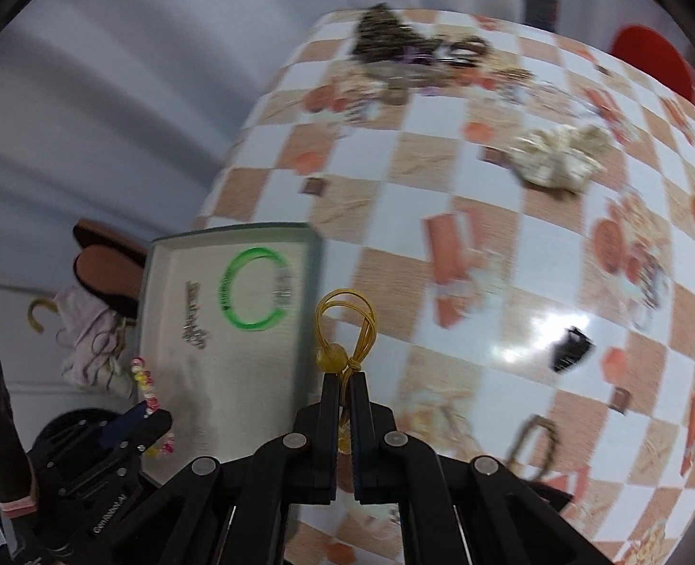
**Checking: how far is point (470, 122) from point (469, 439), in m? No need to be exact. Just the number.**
0.29

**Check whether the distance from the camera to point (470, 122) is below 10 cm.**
No.

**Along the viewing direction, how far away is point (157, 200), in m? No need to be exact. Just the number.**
0.51

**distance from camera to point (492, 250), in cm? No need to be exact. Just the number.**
22

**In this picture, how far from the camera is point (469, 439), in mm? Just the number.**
191

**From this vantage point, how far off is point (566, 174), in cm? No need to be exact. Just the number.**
18

